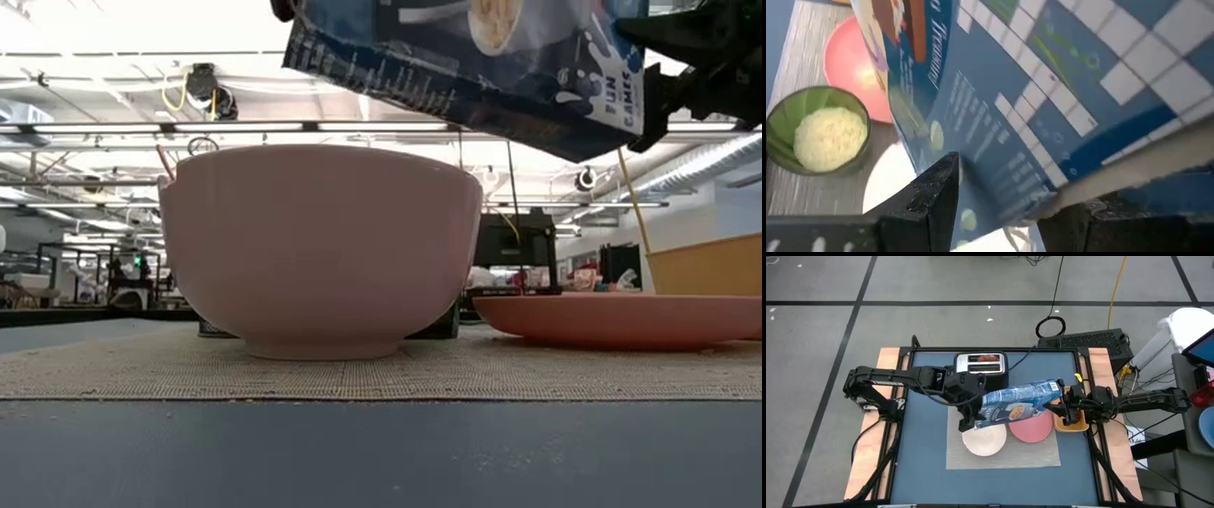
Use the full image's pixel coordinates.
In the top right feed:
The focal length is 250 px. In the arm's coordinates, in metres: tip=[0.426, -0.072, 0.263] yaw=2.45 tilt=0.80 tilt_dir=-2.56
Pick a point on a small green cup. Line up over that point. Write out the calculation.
Small green cup: pixel (819, 133)
Going straight down, the gripper lands at: (928, 201)
Gap right in the picture ≈ -0.129 m
Gap up in the picture ≈ 0.060 m
Picture right, in the arm's axes = (cos(yaw), sin(yaw)) = (cos(2.45), sin(2.45)) = (-0.770, 0.638)
Picture up, in the arm's axes = (-sin(yaw), cos(yaw)) = (-0.638, -0.770)
Move = gap right × picture right + gap up × picture up = -0.129 × (-0.770, 0.638) + 0.060 × (-0.638, -0.770) = (0.061, -0.129) m
Target = tip + move = (0.426, -0.072) + (0.061, -0.129) = (0.487, -0.201) m
Distance to move = √(0.061² + (-0.129)²) = 0.143 m
Lined up already (within 0.02 m)? 0.143 ≥ 0.02, so no
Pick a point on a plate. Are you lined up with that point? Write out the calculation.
Plate: pixel (849, 65)
Going straight down, the gripper lands at: (928, 201)
Gap right in the picture ≈ -0.131 m
Gap up in the picture ≈ 0.186 m
Picture right, in the arm's axes = (cos(yaw), sin(yaw)) = (cos(2.45), sin(2.45)) = (-0.770, 0.638)
Picture up, in the arm's axes = (-sin(yaw), cos(yaw)) = (-0.638, -0.770)
Move = gap right × picture right + gap up × picture up = -0.131 × (-0.770, 0.638) + 0.186 × (-0.638, -0.770) = (-0.018, -0.227) m
Target = tip + move = (0.426, -0.072) + (-0.018, -0.227) = (0.408, -0.299) m
Distance to move = √((-0.018)² + (-0.227)²) = 0.228 m
Lined up (within 0.02 m)? 0.228 ≥ 0.02, so no
